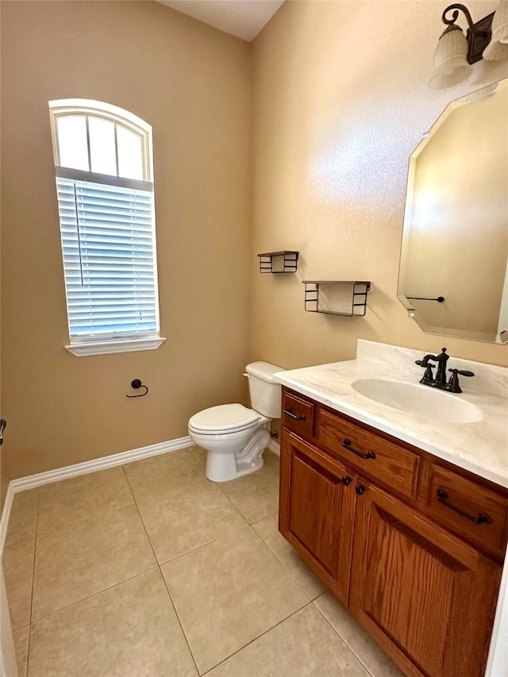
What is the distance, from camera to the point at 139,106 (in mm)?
2129

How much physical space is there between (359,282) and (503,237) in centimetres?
61

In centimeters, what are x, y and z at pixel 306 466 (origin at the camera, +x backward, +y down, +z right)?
(-137, 55, 23)

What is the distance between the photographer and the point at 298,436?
1.41m

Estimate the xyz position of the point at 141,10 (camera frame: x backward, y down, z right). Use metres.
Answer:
(-2.04, -2.09, -0.72)

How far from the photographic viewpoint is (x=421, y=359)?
1457 mm

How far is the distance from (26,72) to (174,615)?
112 inches

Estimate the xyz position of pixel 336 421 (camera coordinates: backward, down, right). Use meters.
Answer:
(-1.19, 0.31, 0.31)

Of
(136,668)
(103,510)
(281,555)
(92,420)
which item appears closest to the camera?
(136,668)

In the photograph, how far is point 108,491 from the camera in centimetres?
210

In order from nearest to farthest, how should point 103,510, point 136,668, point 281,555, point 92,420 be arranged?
point 136,668
point 281,555
point 103,510
point 92,420

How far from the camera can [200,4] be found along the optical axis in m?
2.10

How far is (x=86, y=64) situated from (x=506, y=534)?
2.92 meters

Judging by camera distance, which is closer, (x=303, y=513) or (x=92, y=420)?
(x=303, y=513)

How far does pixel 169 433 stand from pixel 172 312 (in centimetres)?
98

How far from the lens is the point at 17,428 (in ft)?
6.64

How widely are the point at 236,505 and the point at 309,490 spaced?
801mm

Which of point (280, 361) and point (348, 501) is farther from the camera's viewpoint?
point (280, 361)

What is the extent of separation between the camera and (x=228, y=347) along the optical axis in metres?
2.76

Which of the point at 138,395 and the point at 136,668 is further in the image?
the point at 138,395

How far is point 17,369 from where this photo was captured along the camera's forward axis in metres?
1.98

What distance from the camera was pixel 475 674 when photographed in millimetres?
833

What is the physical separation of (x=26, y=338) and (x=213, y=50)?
2.39 metres
